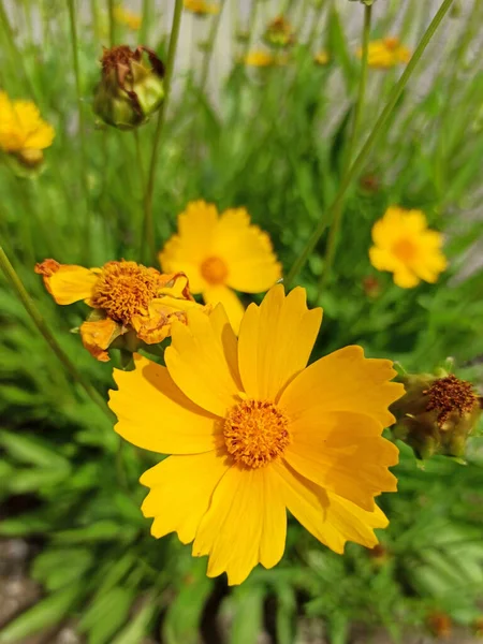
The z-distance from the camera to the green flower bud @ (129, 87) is 16.9cm.
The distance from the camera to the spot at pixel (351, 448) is 16.2cm.
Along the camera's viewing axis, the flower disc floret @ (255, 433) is 16.8cm out.
